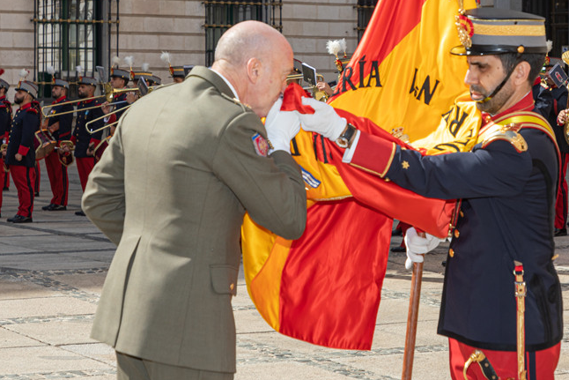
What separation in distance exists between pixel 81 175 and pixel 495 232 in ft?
48.7

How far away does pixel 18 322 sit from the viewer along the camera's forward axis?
8.56m

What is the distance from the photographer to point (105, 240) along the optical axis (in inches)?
537

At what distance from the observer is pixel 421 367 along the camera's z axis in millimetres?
7179

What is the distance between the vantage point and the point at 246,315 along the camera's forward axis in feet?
29.1

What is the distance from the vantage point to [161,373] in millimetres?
3685

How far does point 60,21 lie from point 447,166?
2149cm

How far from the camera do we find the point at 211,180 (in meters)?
3.63

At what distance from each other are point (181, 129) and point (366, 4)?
79.0 feet

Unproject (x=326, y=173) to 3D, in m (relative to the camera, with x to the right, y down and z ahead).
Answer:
(0.15, -0.06, 4.51)

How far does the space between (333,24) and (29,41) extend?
6.75 meters

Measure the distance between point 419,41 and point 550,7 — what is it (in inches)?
895

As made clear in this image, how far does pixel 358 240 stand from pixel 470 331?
3.07ft

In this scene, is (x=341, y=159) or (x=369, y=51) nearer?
(x=341, y=159)

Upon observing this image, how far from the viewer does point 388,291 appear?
10072 mm

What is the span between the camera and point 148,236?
370 cm

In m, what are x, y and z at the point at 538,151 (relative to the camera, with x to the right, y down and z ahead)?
(0.83, -0.13, 3.95)

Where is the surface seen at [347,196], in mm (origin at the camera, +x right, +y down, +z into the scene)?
(238, 23, 4601)

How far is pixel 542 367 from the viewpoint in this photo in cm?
401

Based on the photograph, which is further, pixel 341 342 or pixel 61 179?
pixel 61 179

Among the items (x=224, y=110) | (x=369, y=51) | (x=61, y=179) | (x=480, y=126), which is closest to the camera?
(x=224, y=110)

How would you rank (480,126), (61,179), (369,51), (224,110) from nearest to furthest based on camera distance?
(224,110) < (480,126) < (369,51) < (61,179)

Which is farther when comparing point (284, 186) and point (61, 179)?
point (61, 179)
